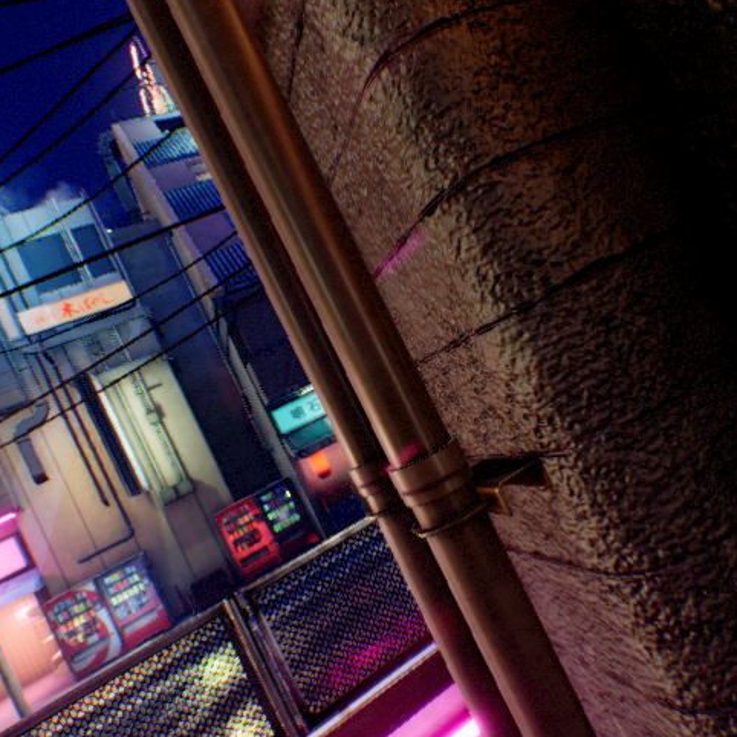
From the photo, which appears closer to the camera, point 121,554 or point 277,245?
point 277,245

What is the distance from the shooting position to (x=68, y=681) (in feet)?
43.0

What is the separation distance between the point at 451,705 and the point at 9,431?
14.6 m

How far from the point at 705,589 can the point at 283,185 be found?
164cm

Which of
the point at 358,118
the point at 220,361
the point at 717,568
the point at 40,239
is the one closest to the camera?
the point at 717,568

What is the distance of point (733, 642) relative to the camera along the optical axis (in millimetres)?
1250

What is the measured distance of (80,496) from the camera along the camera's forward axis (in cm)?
1407

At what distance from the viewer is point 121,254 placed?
18.0 meters

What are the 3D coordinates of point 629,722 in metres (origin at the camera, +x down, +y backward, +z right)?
(1.20, -1.60, 0.89)

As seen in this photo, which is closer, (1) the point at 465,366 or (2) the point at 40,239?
(1) the point at 465,366

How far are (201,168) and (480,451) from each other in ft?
65.2

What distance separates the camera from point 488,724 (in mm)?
1875

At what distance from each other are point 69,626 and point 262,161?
1528cm

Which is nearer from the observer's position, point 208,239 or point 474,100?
point 474,100

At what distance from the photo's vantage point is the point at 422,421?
4.69ft

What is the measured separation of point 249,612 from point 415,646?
1.43 meters

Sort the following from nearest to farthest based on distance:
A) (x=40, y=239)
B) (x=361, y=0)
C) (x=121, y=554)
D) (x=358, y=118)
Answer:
(x=361, y=0) → (x=358, y=118) → (x=121, y=554) → (x=40, y=239)

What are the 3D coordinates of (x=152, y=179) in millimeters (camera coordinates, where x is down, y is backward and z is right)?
(-6285, -16851, -7122)

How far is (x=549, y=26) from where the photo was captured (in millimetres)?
1405

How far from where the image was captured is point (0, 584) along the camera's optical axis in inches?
534

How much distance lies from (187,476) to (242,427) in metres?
3.47

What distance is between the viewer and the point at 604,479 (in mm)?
1305

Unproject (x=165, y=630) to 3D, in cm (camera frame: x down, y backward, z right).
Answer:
(690, -1324, -528)
